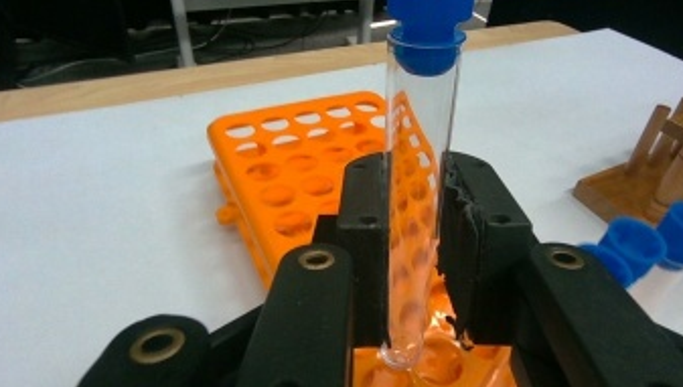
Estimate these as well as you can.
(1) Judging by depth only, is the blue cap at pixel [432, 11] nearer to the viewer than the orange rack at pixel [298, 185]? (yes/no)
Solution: Yes.
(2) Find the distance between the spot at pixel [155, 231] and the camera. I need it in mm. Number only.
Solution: 276
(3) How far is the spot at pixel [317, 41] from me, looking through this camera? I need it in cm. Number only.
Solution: 206.1
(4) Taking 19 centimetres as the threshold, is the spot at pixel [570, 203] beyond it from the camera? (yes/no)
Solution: Yes.
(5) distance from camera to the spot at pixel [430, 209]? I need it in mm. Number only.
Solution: 83
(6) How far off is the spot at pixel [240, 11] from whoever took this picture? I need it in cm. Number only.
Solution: 215.0
